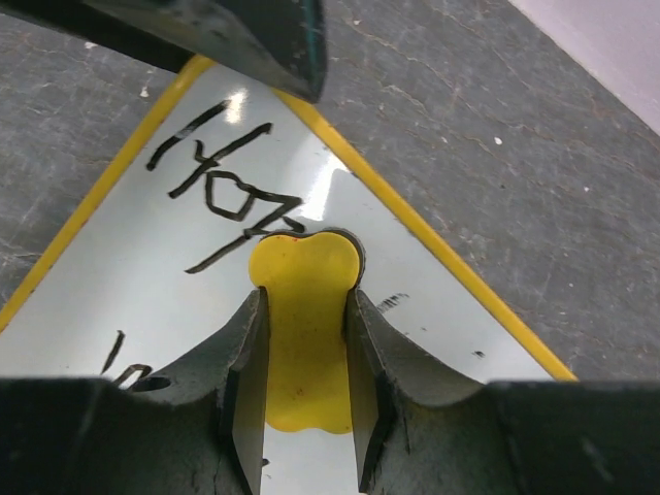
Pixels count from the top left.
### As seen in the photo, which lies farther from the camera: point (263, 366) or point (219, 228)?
point (219, 228)

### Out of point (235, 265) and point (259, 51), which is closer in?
point (259, 51)

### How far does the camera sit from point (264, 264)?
14.1cm

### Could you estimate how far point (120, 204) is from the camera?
16.3cm

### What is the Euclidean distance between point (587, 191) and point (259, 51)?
39.9cm

